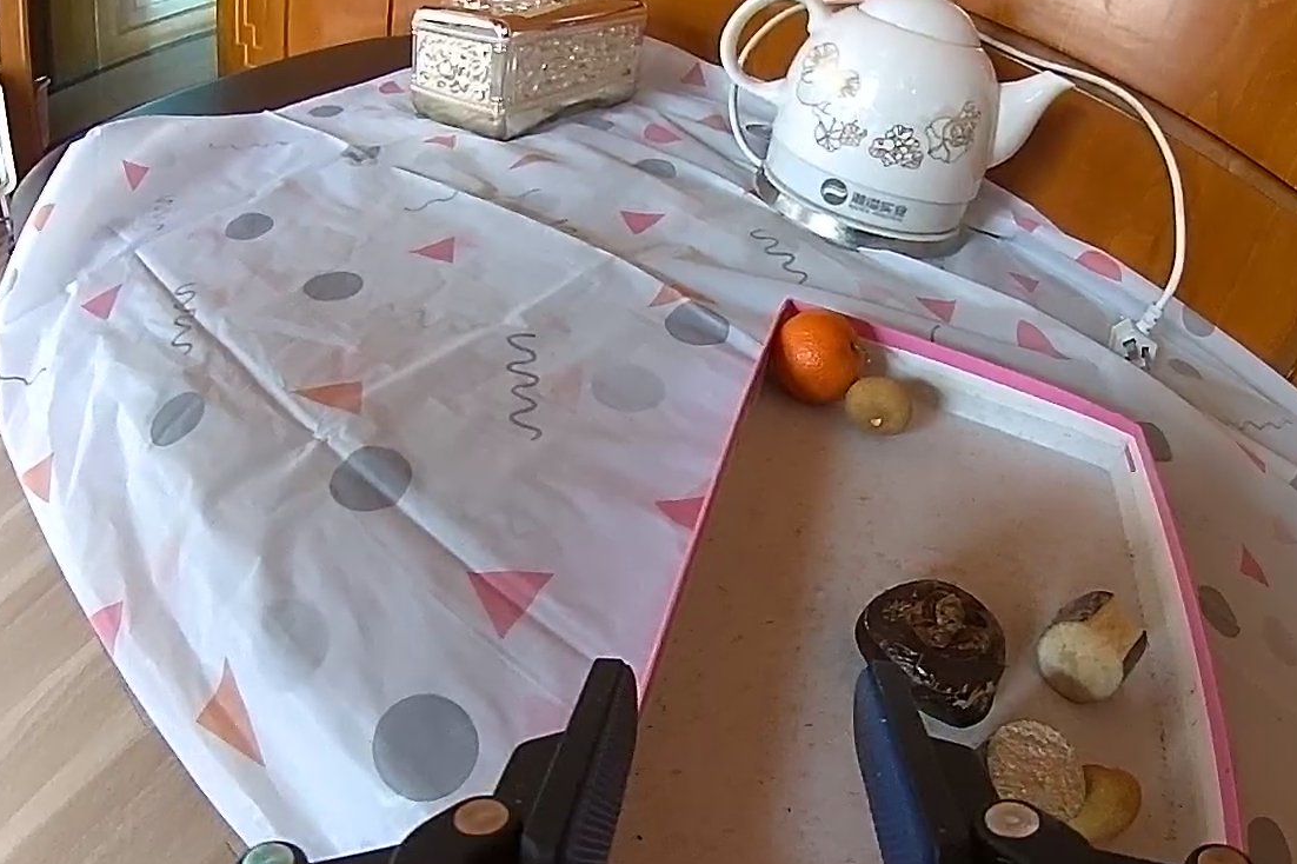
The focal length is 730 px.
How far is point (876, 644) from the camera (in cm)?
20.5
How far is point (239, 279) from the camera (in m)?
0.288
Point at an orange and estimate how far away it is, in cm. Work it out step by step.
Pixel: (816, 346)
Endpoints: (817, 310), (817, 403)
Span in the image = 403 - 310 = 93 px
True span ≈ 3.8 cm
Distance from the camera = focal length · true span / span in the image = 730 · 3.8 / 93 = 29.8 cm
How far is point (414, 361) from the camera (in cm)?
27.5
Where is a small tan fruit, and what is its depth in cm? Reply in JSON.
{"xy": [875, 405], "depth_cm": 28.6}
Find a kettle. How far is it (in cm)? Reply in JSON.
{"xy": [895, 112], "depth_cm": 38.1}
